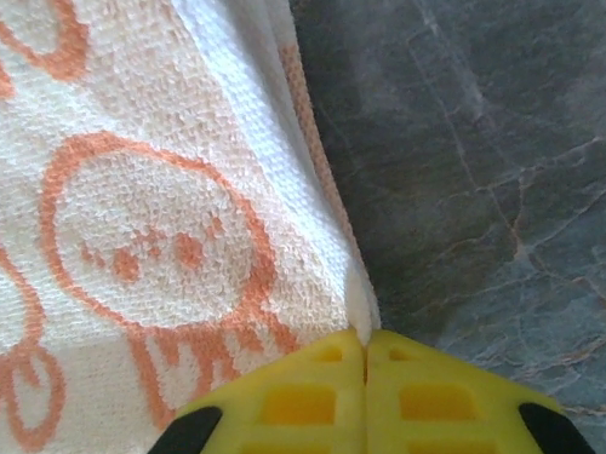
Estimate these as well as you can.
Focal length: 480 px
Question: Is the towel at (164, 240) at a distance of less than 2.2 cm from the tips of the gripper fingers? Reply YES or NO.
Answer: NO

